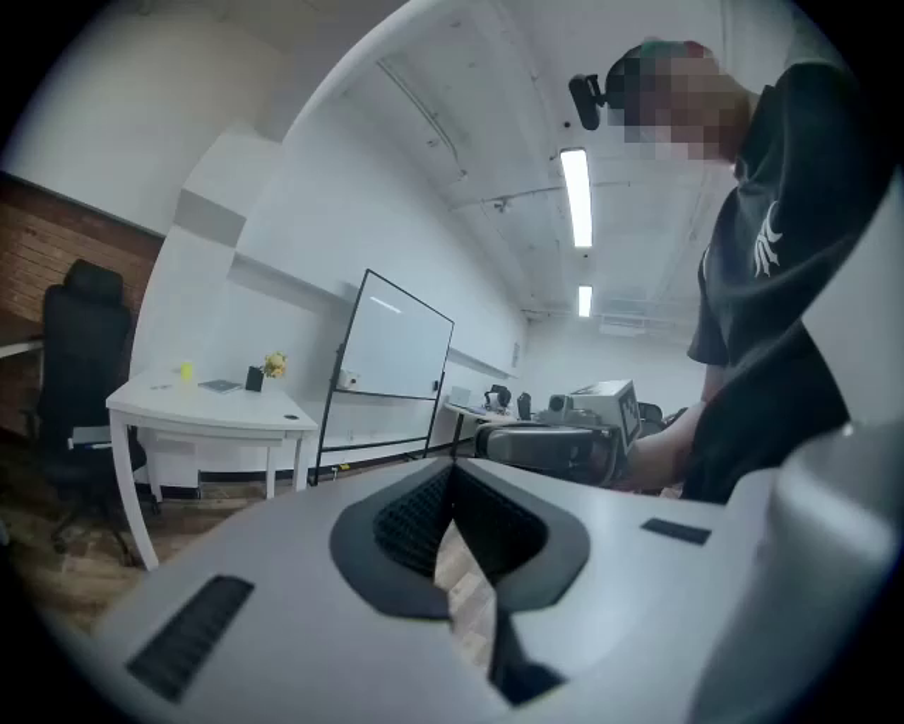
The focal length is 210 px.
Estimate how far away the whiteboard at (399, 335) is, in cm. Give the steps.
Actual size ≈ 86.0 cm
Edge pixels: (384, 395), (409, 296)
Size in the image = √((409 − 384)² + (395 − 296)²) = 102 px
Depth = focal length × actual size / size in the image = 210 × 86.0 / 102 = 177.1 cm
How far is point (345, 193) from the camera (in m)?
1.282
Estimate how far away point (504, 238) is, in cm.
278.4
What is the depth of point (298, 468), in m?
0.750
